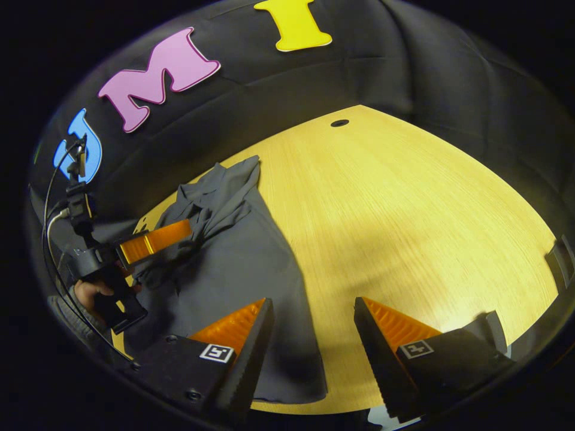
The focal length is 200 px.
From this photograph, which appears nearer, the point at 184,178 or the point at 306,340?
the point at 306,340

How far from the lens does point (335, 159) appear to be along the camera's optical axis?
1.172 ft

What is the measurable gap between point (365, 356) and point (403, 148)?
1.219ft

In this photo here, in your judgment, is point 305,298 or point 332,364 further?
point 305,298

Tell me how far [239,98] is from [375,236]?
0.539 m

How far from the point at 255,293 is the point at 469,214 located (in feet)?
0.963

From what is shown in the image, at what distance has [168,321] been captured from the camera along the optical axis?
0.238m

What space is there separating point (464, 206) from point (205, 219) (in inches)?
16.38

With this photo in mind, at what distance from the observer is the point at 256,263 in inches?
9.98

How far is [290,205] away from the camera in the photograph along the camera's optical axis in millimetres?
317

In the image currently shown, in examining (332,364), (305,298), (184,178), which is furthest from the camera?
(184,178)

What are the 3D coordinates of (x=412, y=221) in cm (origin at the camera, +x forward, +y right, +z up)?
(19.4, 14.8, -0.8)

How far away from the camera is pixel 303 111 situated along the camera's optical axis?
0.542 m

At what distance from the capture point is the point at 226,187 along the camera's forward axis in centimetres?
36.1

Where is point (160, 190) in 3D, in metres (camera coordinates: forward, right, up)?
(0.656, -0.521, 0.119)

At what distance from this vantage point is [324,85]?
46.2cm

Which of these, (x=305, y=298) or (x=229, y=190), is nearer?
(x=305, y=298)

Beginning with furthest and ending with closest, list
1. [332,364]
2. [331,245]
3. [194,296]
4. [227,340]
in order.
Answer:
1. [194,296]
2. [331,245]
3. [332,364]
4. [227,340]

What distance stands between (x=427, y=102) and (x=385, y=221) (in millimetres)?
542

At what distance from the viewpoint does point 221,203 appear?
1.150 ft

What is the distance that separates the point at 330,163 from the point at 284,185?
0.337ft

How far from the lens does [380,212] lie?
0.225m

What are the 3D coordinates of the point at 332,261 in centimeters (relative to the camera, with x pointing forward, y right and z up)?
(21.1, 5.2, -6.0)
